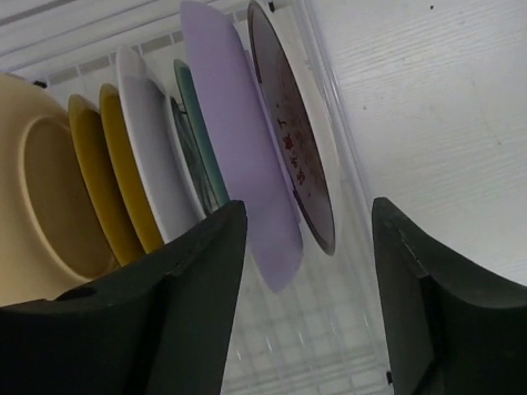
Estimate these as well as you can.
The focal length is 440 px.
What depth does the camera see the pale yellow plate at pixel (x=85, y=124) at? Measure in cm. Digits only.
27.8
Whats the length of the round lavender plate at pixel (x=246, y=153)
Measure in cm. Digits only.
17.0
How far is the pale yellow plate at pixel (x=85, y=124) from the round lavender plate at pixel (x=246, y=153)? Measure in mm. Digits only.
131
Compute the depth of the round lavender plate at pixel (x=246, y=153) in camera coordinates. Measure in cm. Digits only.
21.6
